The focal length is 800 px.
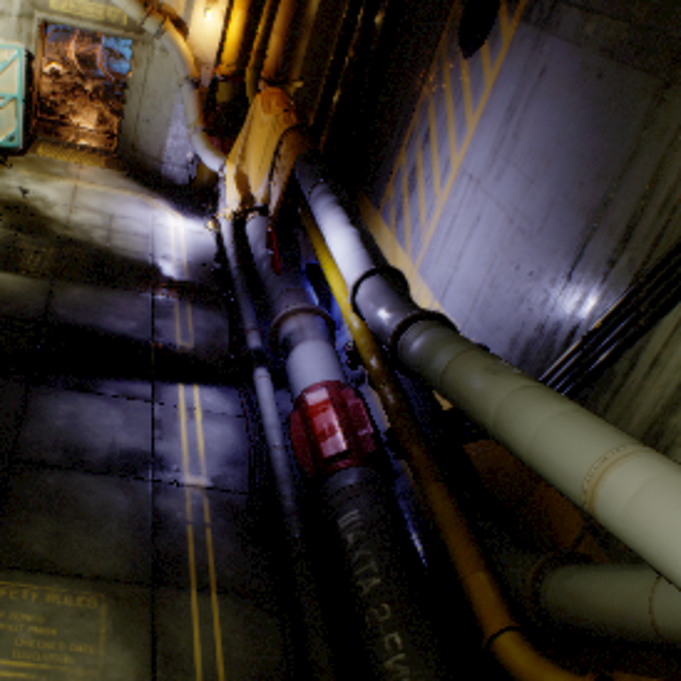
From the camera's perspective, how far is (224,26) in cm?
1606

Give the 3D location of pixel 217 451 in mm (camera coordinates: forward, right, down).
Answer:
(9045, -1455, 1292)

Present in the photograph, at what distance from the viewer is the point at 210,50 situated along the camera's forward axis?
51.9 ft

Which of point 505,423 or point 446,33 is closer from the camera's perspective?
point 505,423

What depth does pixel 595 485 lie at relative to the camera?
14.8 feet

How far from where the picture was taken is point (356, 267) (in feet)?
29.2

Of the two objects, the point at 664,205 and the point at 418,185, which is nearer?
the point at 664,205

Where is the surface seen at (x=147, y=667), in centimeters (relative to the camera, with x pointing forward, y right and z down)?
(615, -157, 267)

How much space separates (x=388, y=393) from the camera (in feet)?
25.4

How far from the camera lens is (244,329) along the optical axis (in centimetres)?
1142

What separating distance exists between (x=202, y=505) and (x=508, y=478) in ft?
9.88

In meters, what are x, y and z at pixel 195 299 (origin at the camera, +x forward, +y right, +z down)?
(12.31, -2.32, -0.63)

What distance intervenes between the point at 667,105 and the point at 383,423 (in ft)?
16.3

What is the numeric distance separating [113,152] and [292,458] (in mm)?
10376

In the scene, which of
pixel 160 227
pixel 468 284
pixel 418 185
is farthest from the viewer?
pixel 160 227

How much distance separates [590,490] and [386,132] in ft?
28.9

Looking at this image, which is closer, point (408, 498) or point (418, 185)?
point (408, 498)

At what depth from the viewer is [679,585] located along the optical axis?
3.94 meters

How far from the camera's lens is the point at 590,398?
266 inches

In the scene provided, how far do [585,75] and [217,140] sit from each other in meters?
9.95

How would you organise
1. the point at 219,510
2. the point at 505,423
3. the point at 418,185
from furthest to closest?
the point at 418,185 > the point at 219,510 > the point at 505,423

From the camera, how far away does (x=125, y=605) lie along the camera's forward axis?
261 inches

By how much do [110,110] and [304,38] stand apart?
20.5ft
